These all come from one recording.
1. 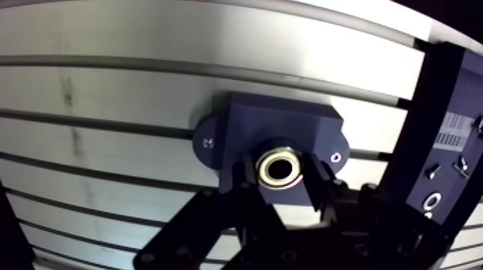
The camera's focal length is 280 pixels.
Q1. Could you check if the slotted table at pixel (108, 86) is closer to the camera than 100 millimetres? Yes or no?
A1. No

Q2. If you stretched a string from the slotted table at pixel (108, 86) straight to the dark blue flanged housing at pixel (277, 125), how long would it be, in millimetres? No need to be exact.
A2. Looks like 122 millimetres.

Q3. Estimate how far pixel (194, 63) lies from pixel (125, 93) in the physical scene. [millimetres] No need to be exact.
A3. Best guess: 53 millimetres.

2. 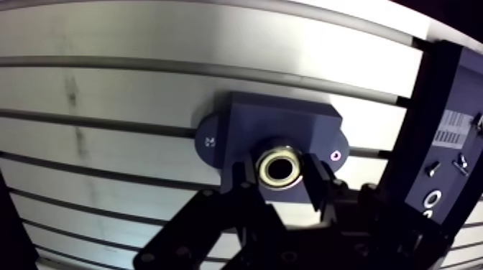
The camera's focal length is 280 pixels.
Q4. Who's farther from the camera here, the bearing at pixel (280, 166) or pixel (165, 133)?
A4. Pixel (165, 133) lies farther out.

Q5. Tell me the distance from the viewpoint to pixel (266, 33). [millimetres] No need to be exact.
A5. It's about 171 millimetres away.

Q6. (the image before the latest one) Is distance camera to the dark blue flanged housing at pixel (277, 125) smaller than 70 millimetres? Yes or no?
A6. No

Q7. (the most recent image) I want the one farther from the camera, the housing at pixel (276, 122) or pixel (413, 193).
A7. Pixel (413, 193) is further away.

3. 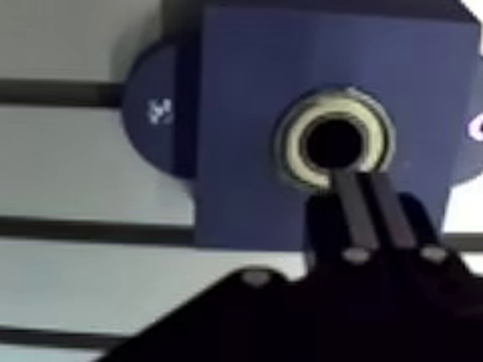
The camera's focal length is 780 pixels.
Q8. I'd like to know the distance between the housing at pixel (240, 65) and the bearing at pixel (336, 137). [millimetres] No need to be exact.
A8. 34 millimetres

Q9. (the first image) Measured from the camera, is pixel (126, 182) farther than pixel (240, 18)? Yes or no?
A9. Yes

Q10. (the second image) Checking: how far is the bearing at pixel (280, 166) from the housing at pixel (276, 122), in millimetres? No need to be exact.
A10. The distance is about 30 millimetres.

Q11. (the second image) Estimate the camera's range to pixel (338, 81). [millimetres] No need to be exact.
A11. Its depth is about 185 millimetres.

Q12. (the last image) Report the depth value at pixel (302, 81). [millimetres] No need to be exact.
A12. 201 millimetres.

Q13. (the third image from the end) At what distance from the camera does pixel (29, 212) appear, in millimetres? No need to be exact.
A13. About 251 millimetres from the camera.

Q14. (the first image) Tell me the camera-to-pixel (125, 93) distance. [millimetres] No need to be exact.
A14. The depth is 186 millimetres.

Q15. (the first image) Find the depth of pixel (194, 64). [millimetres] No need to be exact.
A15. Roughly 184 millimetres from the viewpoint.

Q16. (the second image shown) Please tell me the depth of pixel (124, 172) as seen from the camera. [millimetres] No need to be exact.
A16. 223 millimetres or so.

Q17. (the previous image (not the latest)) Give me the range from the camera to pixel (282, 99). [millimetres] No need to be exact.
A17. 186 millimetres.

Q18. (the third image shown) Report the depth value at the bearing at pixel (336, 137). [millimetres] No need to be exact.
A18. Looks like 210 millimetres.

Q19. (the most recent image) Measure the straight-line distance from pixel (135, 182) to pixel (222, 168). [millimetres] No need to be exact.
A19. It's about 42 millimetres.

